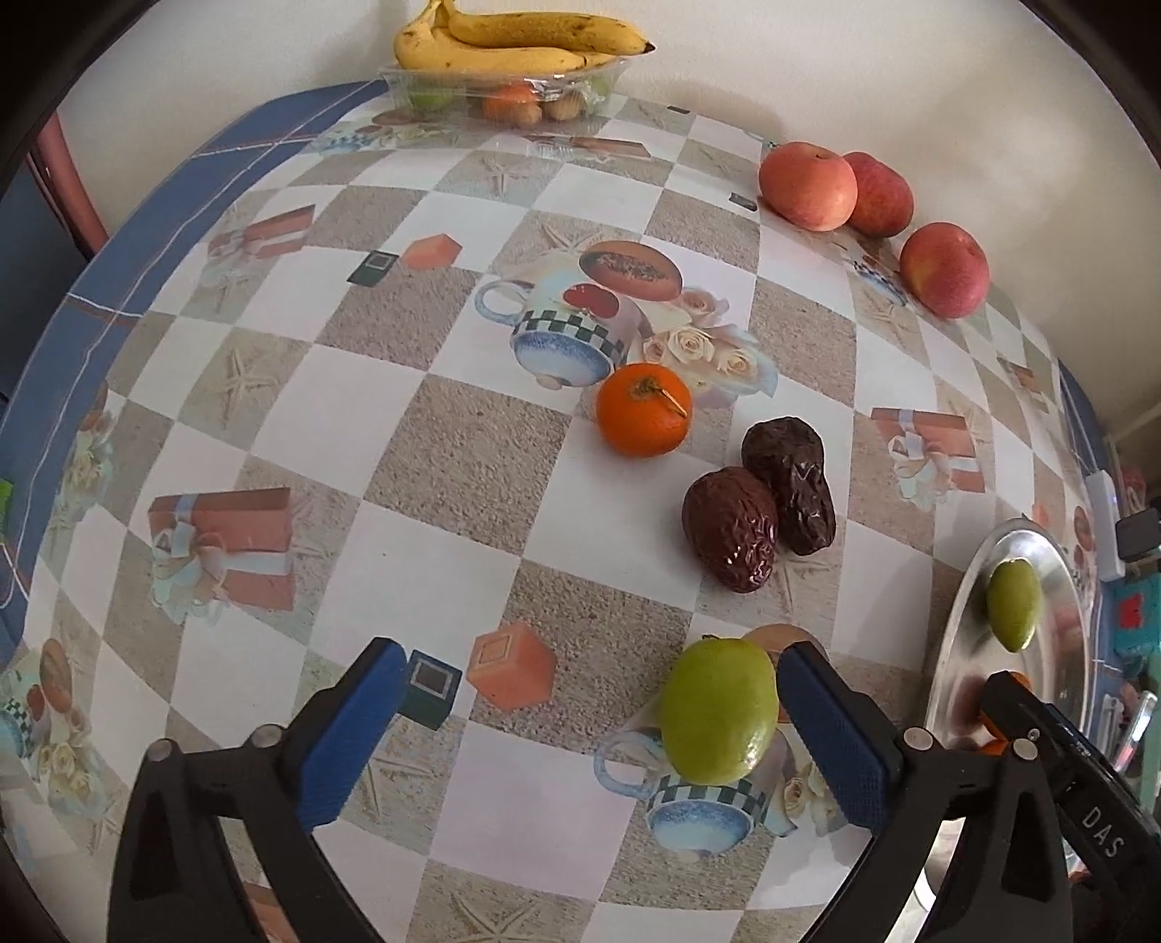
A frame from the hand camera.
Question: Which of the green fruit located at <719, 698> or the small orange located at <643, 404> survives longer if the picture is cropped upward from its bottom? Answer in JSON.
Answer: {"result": "the small orange"}

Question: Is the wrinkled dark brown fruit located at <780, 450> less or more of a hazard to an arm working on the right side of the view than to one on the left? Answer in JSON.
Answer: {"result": "more"}

